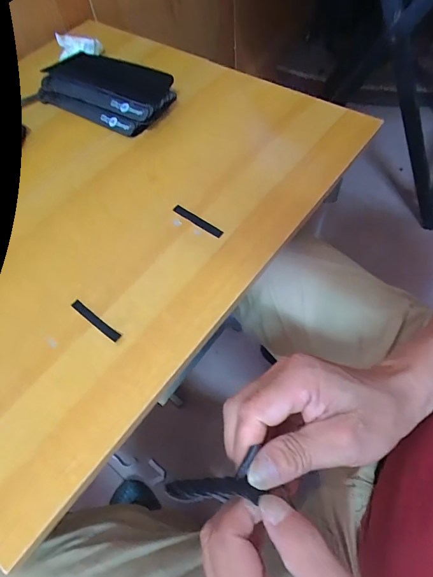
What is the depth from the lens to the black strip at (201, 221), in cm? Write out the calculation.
Opposite edges: (174, 207), (221, 235)
Actual span across the line of sight ≈ 6.3 cm
Apparent span = √((221 − 174)² + (235 − 207)²) = 55 px
Focal length ≈ 360 px
Depth = focal length × actual span / apparent span = 360 × 6.3 / 55 = 41.2 cm
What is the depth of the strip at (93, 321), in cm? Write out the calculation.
Opposite edges: (73, 302), (119, 339)
Actual span across the line of sight ≈ 5.9 cm
Apparent span = √((119 − 73)² + (339 − 302)²) = 59 px
Depth = focal length × actual span / apparent span = 360 × 5.9 / 59 = 36.0 cm
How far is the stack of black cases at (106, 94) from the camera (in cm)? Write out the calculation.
Opposite edges: (41, 70), (169, 106)
Actual span across the line of sight ≈ 18.9 cm
Apparent span = √((169 − 41)² + (106 − 70)²) = 133 px
Depth = focal length × actual span / apparent span = 360 × 18.9 / 133 = 51.2 cm
